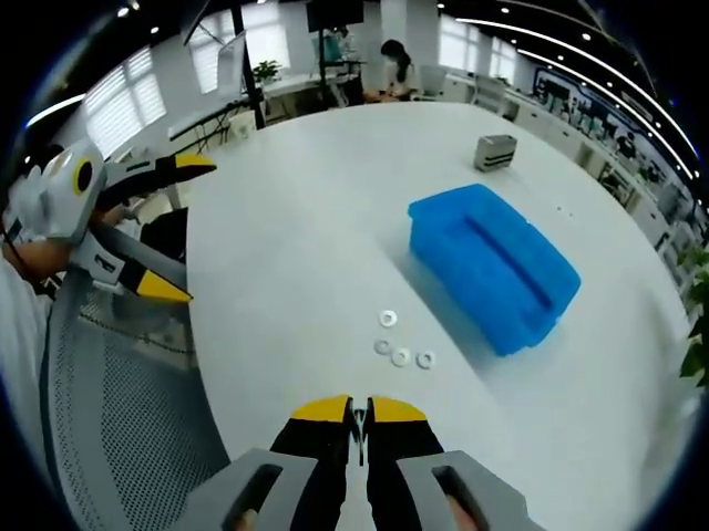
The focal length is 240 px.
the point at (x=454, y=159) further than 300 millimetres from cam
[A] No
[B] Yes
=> B
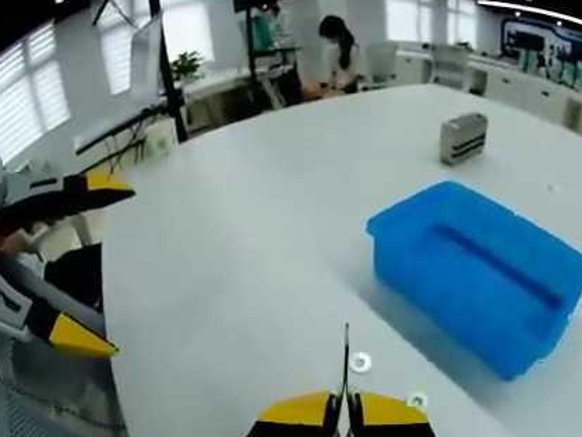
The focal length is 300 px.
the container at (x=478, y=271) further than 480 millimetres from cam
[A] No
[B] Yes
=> A
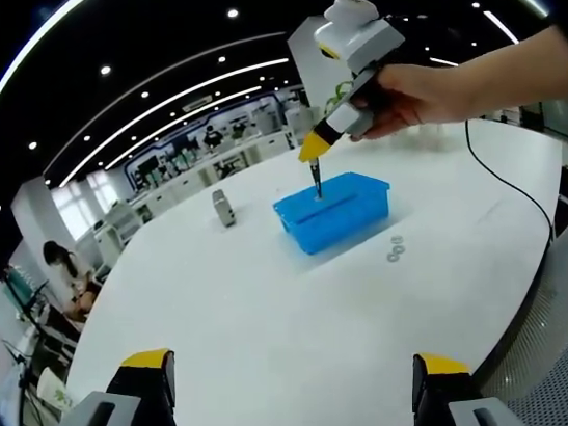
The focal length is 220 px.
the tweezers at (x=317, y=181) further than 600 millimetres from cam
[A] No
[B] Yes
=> A
